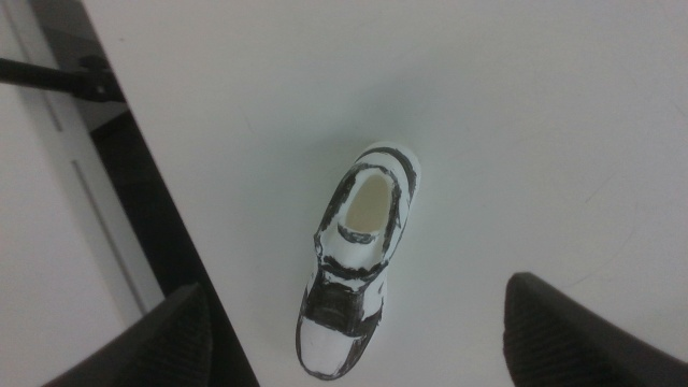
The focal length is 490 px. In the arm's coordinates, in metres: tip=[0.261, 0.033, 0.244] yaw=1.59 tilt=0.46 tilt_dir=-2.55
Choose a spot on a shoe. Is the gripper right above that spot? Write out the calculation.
Shoe: at (355, 258)
Going straight down, the gripper lands at: (437, 233)
Offset right in the image ≈ -0.039 m
Offset up in the image ≈ -0.007 m
Image right, in the arm's axes = (cos(yaw), sin(yaw)) = (cos(1.59), sin(1.59)) = (-0.019, 1.000)
Image up, in the arm's axes = (-sin(yaw), cos(yaw)) = (-1.000, -0.019)
Move = offset right · image right + offset up · image up = -0.039 · (-0.019, 1.000) + (-0.007) · (-1.000, -0.019) = (0.008, -0.039) m
Goal = tip + move = (0.261, 0.033) + (0.008, -0.039) = (0.269, -0.006) m
Distance to move = √(0.008² + (-0.039)²) = 0.040 m
Lined up (within 0.02 m)? 0.040 ≥ 0.02, so no
